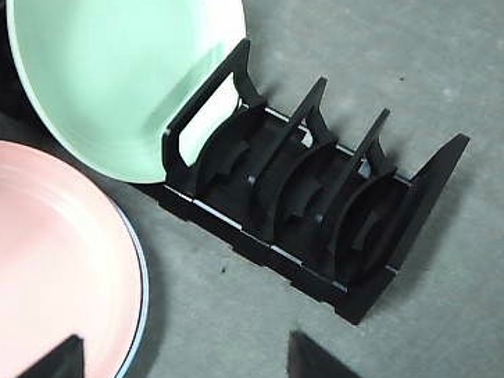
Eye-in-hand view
<question>Should the operator aim the camera further right or left to push the green plate seen at column 111, row 25 out of the frame sooner?</question>
<answer>Right</answer>
<question>If you cut the picture in two and binned the half with the part of the green plate seen at column 111, row 25, which half, right or left, did you bin?</question>
<answer>Left</answer>
